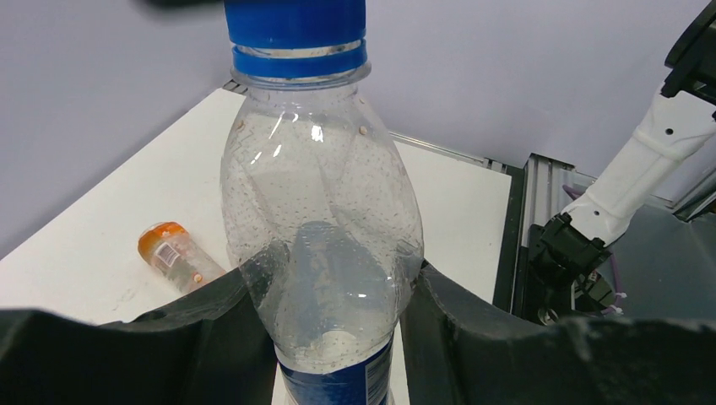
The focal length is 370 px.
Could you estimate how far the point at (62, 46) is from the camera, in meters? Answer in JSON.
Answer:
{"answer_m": 0.525}
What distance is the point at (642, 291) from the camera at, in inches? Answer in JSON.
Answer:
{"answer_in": 23.0}
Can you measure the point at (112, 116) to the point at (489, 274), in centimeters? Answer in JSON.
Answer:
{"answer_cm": 70.0}
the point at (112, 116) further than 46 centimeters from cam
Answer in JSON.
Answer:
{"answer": true}
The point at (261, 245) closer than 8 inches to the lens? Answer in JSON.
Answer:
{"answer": true}
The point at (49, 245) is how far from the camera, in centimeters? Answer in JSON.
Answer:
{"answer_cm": 55.7}
